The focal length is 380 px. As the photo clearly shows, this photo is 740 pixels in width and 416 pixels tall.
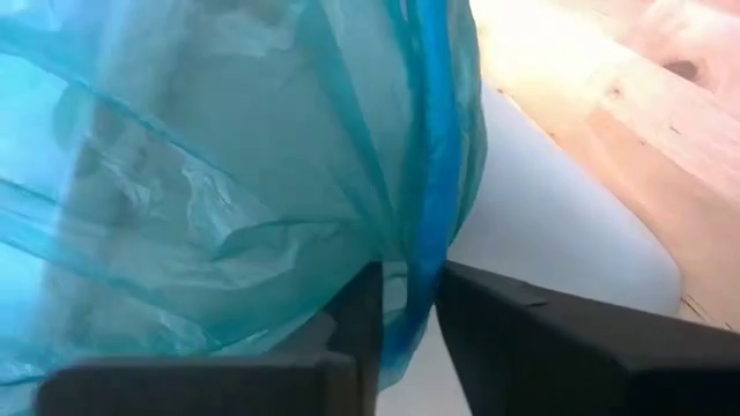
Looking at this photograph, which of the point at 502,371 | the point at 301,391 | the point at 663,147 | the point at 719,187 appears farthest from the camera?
the point at 663,147

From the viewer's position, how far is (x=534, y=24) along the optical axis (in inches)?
16.00

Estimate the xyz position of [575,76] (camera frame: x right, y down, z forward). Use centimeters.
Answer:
(18.6, -12.2, 33.9)

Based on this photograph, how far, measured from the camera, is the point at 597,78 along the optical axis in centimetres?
32.1

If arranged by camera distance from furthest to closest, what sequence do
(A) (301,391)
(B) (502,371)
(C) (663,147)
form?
(C) (663,147) → (B) (502,371) → (A) (301,391)

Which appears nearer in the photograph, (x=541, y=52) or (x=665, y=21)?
(x=665, y=21)

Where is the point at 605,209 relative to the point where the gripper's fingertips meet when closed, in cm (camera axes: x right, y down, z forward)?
(15.9, -1.9, 16.1)

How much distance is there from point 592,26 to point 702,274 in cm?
24.3

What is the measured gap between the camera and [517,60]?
1.342 ft

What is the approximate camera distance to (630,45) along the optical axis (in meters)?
0.305

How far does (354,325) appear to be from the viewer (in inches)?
2.64

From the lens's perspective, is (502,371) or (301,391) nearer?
(301,391)

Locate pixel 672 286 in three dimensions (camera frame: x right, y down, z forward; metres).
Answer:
(0.183, 0.046, 0.226)

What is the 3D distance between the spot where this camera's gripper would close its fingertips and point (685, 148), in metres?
0.250

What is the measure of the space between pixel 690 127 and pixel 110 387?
12.97 inches

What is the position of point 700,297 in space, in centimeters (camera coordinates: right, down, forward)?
(19.1, 5.1, 21.6)

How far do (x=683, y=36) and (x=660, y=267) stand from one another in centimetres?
17.6

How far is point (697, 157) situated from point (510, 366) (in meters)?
0.267

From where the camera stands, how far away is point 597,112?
0.309 m

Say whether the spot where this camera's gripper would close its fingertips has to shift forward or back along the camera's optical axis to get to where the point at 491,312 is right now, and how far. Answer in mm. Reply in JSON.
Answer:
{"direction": "back", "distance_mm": 38}

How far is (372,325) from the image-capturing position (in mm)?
74

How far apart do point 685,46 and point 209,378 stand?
0.364 m

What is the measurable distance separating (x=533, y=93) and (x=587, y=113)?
0.071 m

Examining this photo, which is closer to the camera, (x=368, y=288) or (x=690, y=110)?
(x=368, y=288)

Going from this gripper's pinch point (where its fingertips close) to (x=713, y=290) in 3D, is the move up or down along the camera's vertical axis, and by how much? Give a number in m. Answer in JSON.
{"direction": "down", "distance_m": 0.027}

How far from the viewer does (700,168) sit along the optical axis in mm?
237

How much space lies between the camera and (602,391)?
40mm
